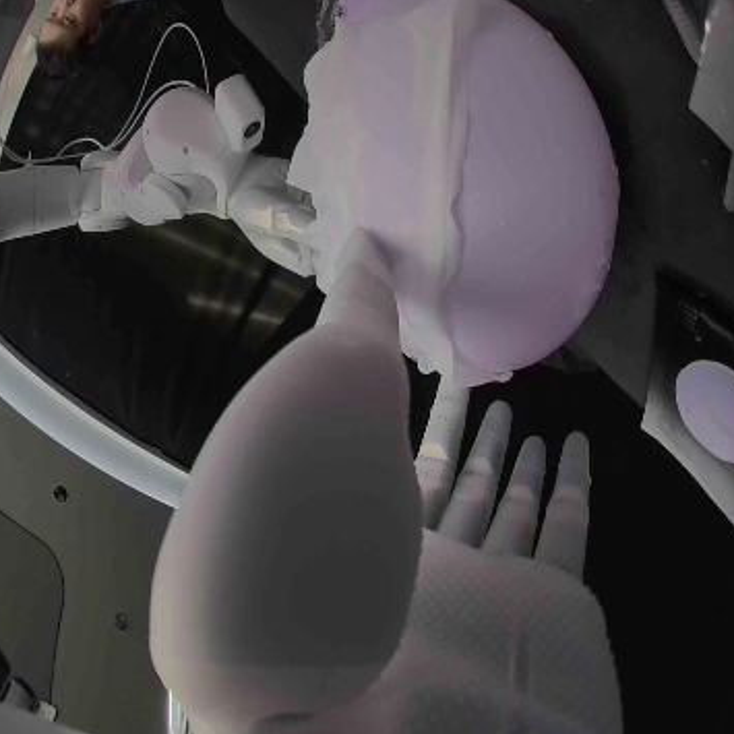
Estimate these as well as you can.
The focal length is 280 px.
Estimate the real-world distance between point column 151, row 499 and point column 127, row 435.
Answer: 1.1 ft.
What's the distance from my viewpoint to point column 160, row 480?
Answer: 4.5 ft.
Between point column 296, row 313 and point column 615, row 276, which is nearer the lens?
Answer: Point column 615, row 276.
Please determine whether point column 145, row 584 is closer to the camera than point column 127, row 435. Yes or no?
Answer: Yes.
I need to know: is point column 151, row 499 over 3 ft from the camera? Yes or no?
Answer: Yes.
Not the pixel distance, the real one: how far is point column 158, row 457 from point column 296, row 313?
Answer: 3.6 ft.
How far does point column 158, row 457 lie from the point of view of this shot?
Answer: 4.6 ft.
